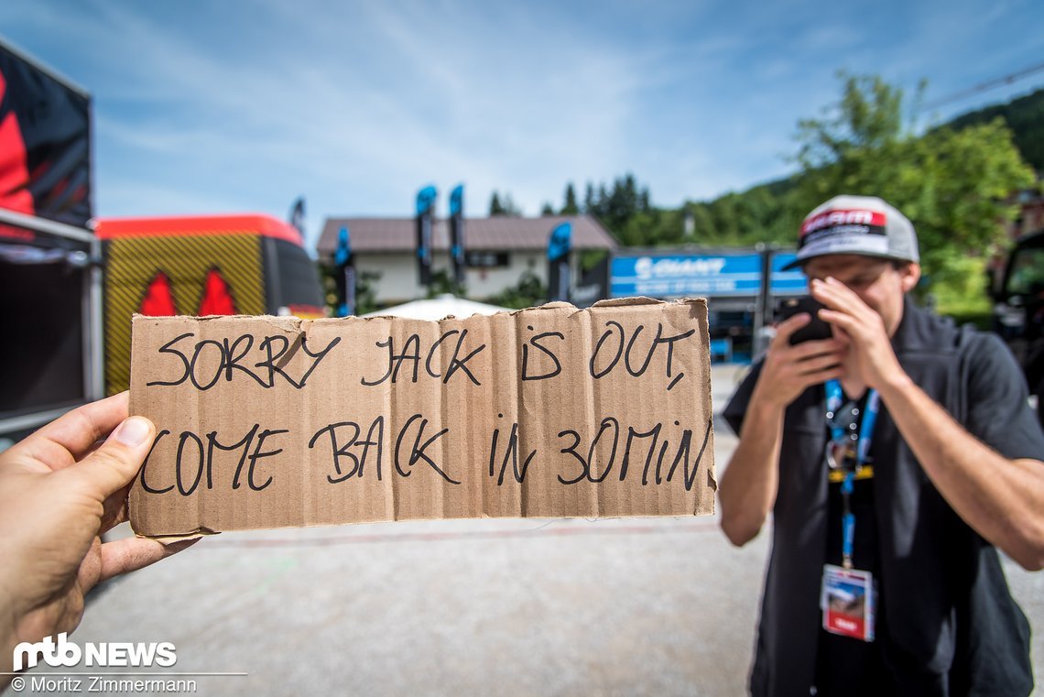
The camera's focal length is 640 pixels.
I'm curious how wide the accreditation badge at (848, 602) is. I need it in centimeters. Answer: Approx. 10.2 cm
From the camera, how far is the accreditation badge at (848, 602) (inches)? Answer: Approx. 46.4 in
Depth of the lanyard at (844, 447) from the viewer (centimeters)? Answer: Approx. 124.3 cm
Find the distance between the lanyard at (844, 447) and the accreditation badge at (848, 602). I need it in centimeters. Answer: Approx. 28.7 cm
